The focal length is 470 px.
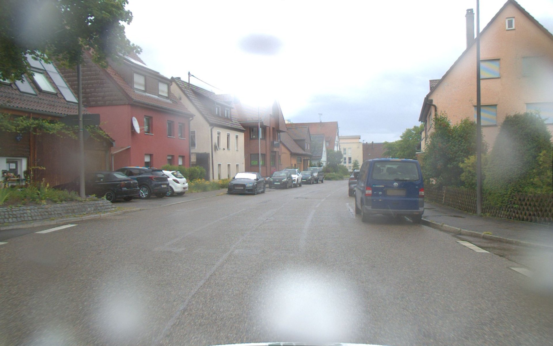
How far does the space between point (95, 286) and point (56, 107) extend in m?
19.1

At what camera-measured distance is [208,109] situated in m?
42.7

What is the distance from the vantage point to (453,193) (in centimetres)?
1897

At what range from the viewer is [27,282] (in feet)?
21.3

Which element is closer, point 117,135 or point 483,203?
point 483,203

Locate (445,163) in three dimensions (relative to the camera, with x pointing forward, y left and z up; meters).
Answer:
(19.82, -7.02, 0.27)

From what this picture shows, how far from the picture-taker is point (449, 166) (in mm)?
19518

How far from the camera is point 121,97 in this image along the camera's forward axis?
28682 millimetres

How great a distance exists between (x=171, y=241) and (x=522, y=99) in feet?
78.2

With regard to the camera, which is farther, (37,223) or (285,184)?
(285,184)

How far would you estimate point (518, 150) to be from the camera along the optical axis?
45.3ft

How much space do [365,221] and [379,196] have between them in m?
1.10

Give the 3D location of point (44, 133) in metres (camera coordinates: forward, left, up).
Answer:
(21.97, 11.18, 1.65)

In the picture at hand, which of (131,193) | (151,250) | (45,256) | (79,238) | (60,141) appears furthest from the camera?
(60,141)

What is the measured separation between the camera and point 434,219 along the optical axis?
572 inches

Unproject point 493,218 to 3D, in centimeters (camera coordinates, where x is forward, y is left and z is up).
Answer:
(1465, -669, -144)

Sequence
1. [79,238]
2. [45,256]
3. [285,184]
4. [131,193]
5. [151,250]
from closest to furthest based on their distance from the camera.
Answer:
[45,256], [151,250], [79,238], [131,193], [285,184]

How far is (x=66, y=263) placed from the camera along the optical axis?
7.79 m

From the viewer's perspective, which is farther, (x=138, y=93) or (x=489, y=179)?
(x=138, y=93)

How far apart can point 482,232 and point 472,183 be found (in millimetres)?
6803

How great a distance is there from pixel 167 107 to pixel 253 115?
23259 mm

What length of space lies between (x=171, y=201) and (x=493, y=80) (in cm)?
1940

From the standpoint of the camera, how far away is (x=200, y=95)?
42.7 m
